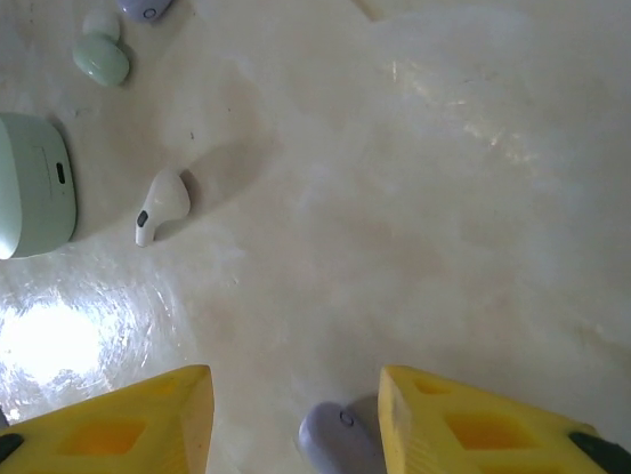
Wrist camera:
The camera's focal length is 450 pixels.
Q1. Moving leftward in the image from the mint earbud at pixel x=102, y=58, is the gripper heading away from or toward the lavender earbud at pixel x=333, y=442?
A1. Away from.

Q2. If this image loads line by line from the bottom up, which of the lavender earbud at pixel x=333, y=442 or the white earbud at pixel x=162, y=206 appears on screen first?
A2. The lavender earbud.

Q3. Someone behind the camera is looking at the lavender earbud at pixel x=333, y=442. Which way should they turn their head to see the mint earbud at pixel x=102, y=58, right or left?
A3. Left.

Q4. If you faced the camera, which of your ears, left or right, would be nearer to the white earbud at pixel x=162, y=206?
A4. Right.

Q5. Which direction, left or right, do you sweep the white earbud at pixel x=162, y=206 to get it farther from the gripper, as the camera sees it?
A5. Left.

